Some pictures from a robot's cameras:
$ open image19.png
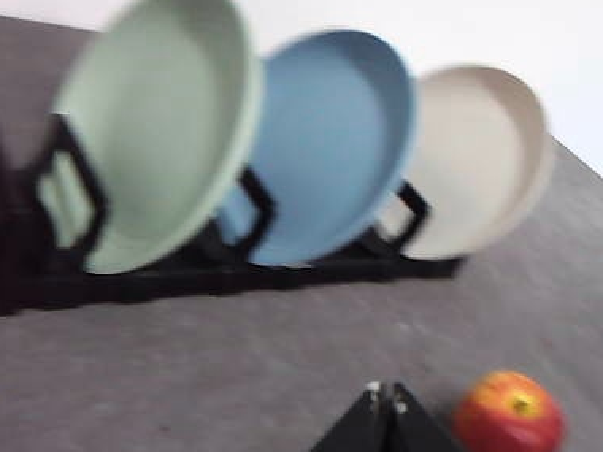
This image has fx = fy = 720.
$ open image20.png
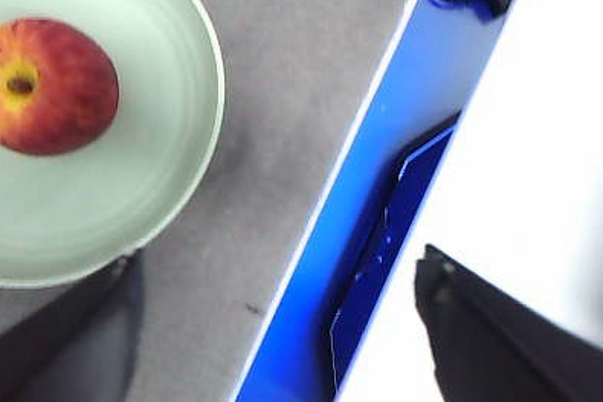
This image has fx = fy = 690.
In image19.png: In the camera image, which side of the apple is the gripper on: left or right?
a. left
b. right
a
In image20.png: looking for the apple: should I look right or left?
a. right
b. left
b
